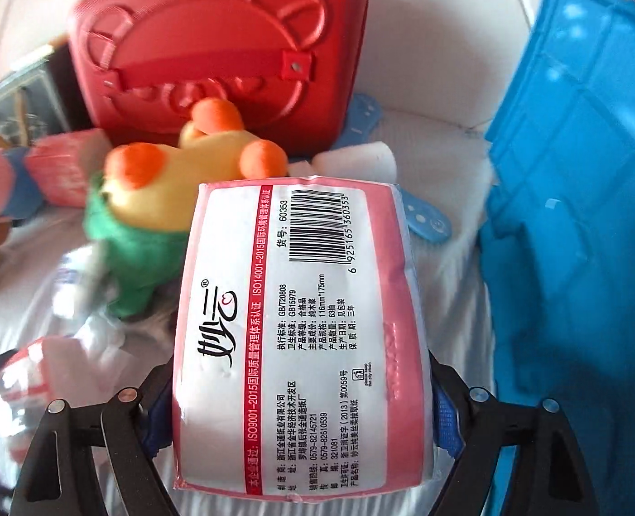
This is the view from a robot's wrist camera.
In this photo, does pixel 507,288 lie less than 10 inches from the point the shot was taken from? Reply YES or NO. YES
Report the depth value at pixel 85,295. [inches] approximately 5.3 inches
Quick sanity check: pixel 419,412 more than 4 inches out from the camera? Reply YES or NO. NO
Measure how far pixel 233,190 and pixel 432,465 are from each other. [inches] approximately 4.3 inches
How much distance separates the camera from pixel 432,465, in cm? approximately 6.0 centimetres
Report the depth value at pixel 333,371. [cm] approximately 6.7 centimetres
